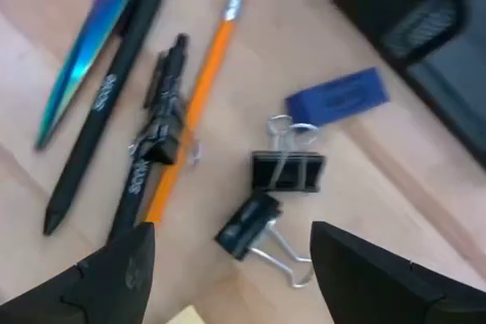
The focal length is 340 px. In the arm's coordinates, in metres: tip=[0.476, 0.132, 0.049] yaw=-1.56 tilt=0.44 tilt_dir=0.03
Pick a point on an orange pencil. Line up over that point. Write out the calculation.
Orange pencil: at (207, 76)
Going straight down, the gripper lands at: (232, 232)
Offset right in the picture ≈ -0.012 m
Offset up in the picture ≈ 0.077 m
Picture right, in the arm's axes = (cos(yaw), sin(yaw)) = (cos(-1.56), sin(-1.56)) = (0.011, -1.000)
Picture up, in the arm's axes = (-sin(yaw), cos(yaw)) = (1.000, 0.011)
Move = offset right × picture right + offset up × picture up = -0.012 × (0.011, -1.000) + 0.077 × (1.000, 0.011) = (0.077, 0.013) m
New position = tip + move = (0.476, 0.132) + (0.077, 0.013) = (0.553, 0.145) m
Distance to move = √(0.077² + 0.013²) = 0.078 m
Lined up before the move (within 0.02 m)? 0.078 ≥ 0.02, so no
